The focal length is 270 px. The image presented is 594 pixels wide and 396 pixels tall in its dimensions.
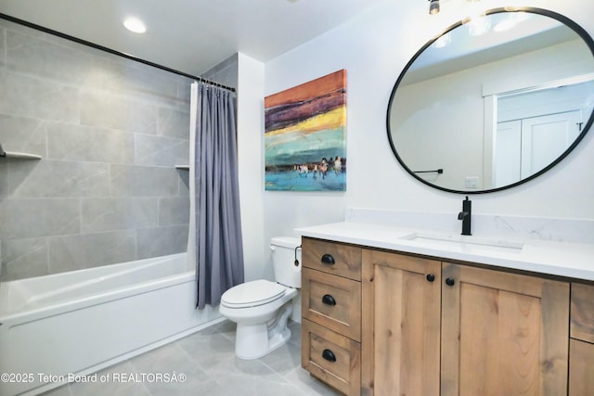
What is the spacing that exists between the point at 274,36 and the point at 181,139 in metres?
1.47

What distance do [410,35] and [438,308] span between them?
1538mm

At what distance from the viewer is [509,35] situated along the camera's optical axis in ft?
4.24

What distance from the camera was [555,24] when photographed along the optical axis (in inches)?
47.1

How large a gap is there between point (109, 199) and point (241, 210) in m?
1.19

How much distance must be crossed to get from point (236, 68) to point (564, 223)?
2489 mm

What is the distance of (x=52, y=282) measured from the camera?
211 cm

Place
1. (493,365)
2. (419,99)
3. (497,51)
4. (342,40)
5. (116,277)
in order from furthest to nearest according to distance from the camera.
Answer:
(116,277), (342,40), (419,99), (497,51), (493,365)

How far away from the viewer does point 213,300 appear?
216 cm

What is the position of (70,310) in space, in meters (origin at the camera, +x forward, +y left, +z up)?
(1.60, 1.37, -0.68)

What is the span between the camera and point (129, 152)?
2516 millimetres

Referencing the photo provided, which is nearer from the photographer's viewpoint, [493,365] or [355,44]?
[493,365]

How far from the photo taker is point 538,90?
123 centimetres

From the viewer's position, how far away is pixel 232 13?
6.05ft

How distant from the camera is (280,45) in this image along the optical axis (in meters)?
2.25

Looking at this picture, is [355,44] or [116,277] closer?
[355,44]

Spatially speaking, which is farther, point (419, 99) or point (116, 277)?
point (116, 277)

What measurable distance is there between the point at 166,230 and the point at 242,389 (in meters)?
1.80

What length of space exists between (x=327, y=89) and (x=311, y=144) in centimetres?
42

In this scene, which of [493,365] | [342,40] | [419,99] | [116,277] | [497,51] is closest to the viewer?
[493,365]

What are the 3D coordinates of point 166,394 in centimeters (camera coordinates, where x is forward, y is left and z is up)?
(147, 72, -109)

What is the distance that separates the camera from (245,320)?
68.5 inches

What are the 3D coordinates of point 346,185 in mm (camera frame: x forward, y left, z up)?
(1930, -361, 95)
